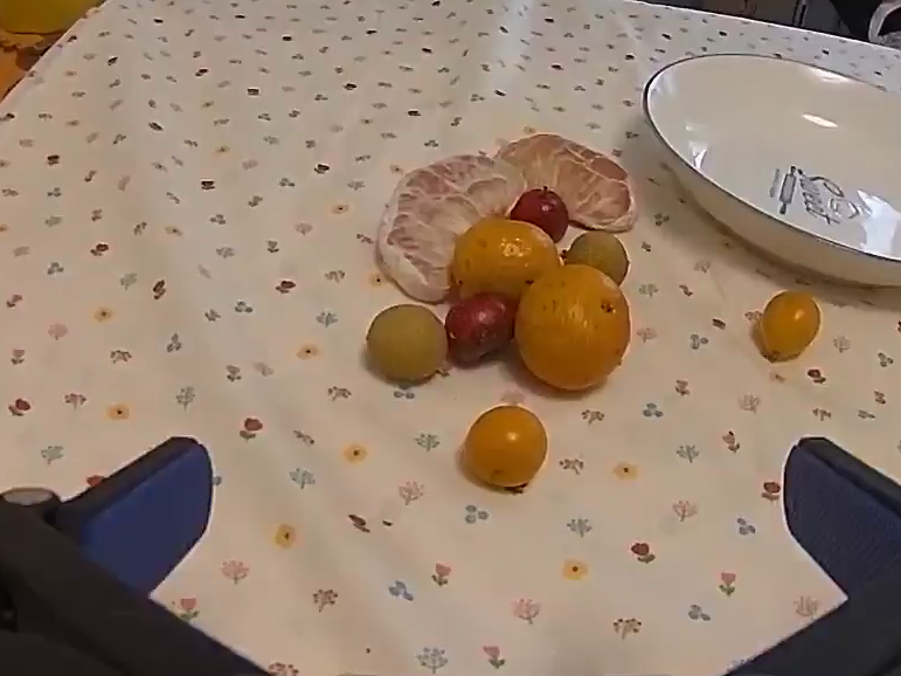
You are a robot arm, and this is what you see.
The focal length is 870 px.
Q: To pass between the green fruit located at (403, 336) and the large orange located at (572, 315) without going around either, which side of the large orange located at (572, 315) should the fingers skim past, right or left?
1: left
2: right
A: 1
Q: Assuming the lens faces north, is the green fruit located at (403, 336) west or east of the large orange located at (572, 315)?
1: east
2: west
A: 2
